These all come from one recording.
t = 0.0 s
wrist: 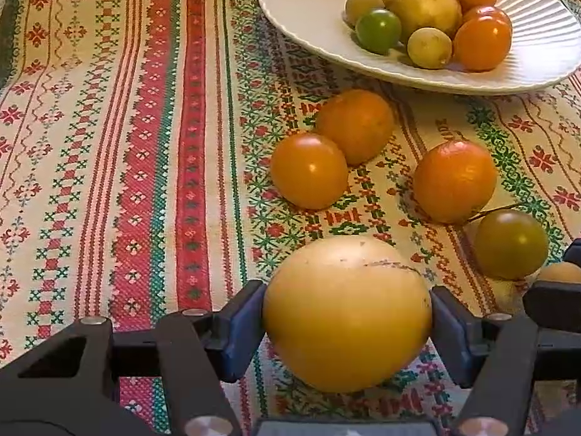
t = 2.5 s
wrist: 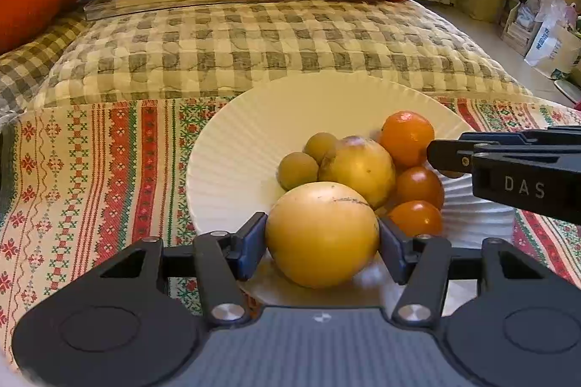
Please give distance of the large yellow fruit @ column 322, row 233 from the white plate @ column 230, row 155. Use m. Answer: 0.11 m
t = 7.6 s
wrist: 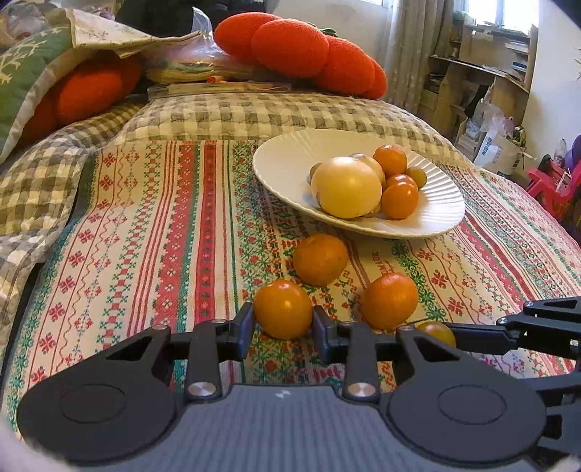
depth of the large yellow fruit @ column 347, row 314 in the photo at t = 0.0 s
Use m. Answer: 0.12 m
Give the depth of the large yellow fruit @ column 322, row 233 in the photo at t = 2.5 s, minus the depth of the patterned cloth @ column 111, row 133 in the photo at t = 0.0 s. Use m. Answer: -0.12 m
